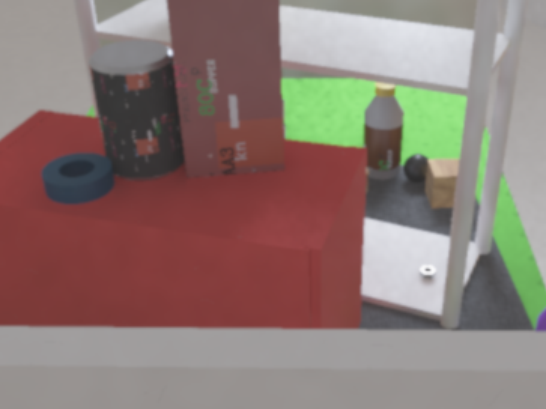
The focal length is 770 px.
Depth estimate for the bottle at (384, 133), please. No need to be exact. That's 44 inches.
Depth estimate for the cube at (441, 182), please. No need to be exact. That's 42 inches.
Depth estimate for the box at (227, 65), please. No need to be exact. That's 26 inches.
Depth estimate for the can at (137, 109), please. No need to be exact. That's 27 inches.
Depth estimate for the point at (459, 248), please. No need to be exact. That's 31 inches.
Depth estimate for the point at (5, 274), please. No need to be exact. That's 29 inches.
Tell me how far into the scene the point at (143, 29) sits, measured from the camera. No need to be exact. I'd estimate 35 inches.
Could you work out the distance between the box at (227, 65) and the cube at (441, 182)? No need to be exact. approx 19 inches
